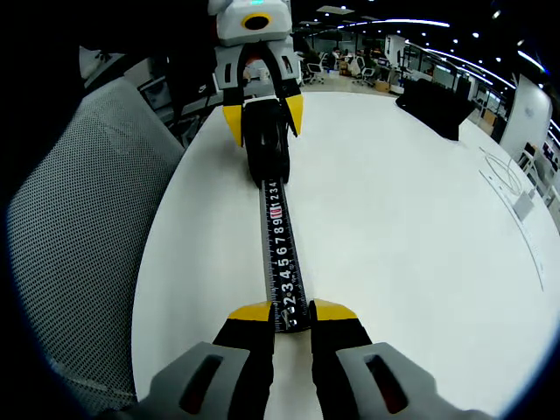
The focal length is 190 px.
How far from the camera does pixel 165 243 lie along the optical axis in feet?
0.540

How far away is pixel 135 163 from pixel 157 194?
0.203 feet

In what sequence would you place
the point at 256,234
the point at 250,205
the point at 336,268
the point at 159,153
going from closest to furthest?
the point at 336,268 → the point at 256,234 → the point at 250,205 → the point at 159,153

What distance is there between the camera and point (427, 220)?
16.1cm

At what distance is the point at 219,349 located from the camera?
0.171 feet

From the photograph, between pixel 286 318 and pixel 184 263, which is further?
pixel 184 263

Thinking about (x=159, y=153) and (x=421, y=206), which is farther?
(x=159, y=153)

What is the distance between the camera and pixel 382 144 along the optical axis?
0.260 meters

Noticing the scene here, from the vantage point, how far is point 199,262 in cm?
15.0

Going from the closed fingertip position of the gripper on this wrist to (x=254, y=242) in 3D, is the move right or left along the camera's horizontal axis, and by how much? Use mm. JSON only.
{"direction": "left", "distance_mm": 34}

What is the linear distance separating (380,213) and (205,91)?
113.0cm

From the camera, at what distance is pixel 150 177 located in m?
0.222

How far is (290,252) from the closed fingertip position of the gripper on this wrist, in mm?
37

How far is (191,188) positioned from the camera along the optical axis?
8.59 inches

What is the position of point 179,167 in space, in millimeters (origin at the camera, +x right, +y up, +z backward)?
(-175, 77, -257)

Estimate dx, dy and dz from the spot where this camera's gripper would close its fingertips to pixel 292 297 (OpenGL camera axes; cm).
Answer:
(-0.1, 0.5, 0.5)

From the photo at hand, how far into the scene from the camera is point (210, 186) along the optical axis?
0.216 metres

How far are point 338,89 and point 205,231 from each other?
417.5cm

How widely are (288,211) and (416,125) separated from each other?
0.410m

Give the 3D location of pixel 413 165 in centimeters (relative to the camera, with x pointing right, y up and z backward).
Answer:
(18.6, 7.3, -22.3)

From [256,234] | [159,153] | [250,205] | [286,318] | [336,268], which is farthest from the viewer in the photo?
[159,153]

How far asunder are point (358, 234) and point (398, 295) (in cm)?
6.7

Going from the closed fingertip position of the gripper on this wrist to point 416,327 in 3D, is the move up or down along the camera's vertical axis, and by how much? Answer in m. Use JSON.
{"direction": "down", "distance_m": 0.026}

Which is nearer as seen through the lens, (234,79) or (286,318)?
(286,318)

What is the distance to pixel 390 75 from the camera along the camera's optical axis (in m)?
3.235

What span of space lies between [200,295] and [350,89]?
438.3 cm

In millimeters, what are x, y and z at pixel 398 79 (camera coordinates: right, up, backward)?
(2922, 3586, -3247)
